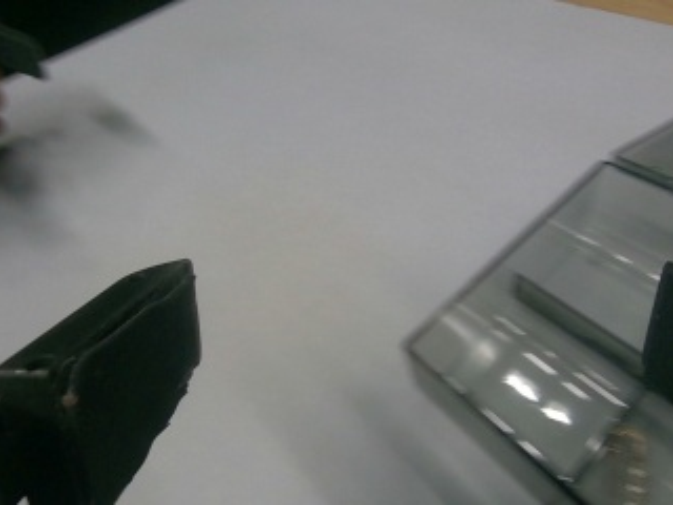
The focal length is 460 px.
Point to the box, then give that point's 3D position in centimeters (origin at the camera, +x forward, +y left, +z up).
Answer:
(560, 327), at (18.6, -9.5, -3.2)

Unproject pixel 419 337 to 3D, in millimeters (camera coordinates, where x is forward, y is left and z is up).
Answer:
(197, -37, -37)

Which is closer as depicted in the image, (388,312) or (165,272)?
(165,272)

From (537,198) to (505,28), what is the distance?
196 millimetres

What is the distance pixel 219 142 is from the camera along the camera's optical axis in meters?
0.34

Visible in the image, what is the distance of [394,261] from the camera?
0.24 metres

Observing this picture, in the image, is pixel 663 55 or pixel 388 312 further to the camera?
pixel 663 55

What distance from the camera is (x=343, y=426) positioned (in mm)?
190

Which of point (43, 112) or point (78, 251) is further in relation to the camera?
point (43, 112)

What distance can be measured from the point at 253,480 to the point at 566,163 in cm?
23.0

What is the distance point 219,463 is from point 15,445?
14.8cm

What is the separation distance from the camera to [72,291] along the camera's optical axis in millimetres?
277

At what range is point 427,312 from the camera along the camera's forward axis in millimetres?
215

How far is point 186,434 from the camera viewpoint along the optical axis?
204 millimetres

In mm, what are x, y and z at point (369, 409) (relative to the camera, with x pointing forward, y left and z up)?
(192, -14, -66)

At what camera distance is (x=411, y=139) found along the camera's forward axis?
29.6 centimetres

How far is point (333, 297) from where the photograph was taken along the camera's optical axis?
0.762 feet

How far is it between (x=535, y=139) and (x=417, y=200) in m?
0.09
